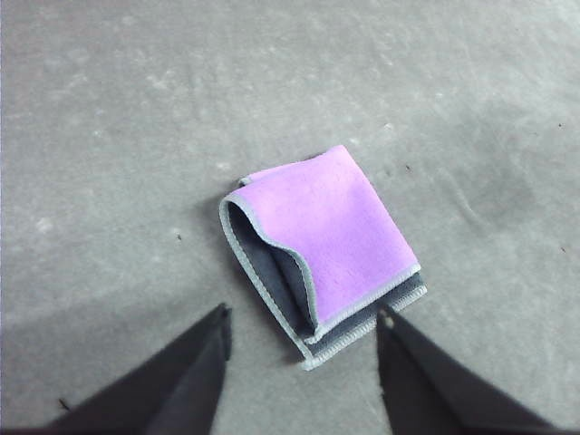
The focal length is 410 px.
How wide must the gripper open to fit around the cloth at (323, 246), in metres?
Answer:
0.115 metres
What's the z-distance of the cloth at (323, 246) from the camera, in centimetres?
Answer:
27.8 centimetres
